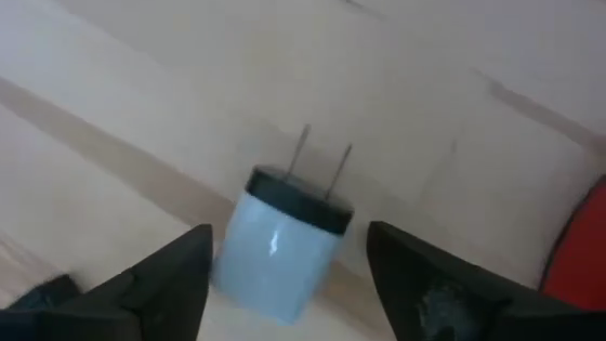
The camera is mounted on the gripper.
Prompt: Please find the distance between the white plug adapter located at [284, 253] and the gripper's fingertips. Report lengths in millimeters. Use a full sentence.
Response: The Euclidean distance from the gripper fingertips to the white plug adapter located at [284, 253] is 19 millimeters.

